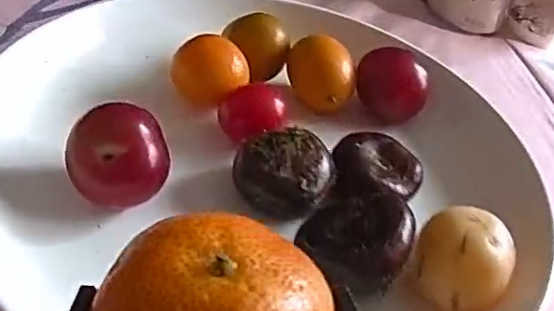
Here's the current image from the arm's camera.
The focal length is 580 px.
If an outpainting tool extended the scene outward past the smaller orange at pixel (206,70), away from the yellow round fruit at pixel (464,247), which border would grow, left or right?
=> left
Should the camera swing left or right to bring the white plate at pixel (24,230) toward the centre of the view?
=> left
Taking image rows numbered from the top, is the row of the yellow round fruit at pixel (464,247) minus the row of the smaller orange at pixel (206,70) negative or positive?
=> positive
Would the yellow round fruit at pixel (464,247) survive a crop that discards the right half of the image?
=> no
